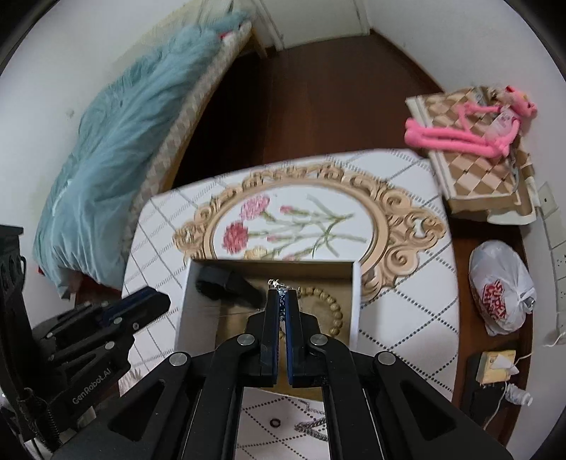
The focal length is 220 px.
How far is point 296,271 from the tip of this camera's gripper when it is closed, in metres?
0.088

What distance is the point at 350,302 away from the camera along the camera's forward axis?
0.723ft

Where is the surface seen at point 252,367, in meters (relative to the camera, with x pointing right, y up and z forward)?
(-0.011, -0.047, 0.071)

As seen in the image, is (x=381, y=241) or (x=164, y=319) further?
(x=164, y=319)

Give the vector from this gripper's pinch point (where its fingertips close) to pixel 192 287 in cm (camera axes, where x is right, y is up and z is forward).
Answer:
(-10.1, -1.6, 9.7)

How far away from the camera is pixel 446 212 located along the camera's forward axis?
49.3 centimetres

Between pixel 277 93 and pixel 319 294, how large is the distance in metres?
1.365

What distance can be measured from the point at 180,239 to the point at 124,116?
1.706ft

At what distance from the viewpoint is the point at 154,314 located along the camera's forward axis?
0.453 feet

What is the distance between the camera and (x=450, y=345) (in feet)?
0.532

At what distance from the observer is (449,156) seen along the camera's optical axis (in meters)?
0.450

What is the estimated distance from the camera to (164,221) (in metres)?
0.382

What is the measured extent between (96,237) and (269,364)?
46.7 cm

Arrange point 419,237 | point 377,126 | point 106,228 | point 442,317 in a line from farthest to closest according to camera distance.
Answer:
point 377,126, point 106,228, point 419,237, point 442,317

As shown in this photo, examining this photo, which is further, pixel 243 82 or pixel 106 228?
pixel 243 82

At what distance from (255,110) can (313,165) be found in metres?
1.110

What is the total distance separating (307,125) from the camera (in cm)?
96.2

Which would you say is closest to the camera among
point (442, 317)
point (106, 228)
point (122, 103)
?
point (442, 317)

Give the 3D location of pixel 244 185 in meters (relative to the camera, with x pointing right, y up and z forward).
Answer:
(-0.058, 0.088, 0.336)

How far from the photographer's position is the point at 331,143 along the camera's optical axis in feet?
2.865

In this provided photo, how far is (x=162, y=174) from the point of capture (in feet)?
1.701

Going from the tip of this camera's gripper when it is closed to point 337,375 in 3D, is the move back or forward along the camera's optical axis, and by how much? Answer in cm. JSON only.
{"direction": "back", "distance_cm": 6.9}

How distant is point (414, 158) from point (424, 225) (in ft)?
0.346

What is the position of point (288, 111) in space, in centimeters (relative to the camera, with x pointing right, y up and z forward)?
(3.7, 71.4, 105.3)

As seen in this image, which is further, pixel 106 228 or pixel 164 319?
pixel 106 228

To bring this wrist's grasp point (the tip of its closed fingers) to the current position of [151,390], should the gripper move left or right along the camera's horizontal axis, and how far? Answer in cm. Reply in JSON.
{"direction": "left", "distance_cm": 4.5}

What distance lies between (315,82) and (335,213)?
49.95 inches
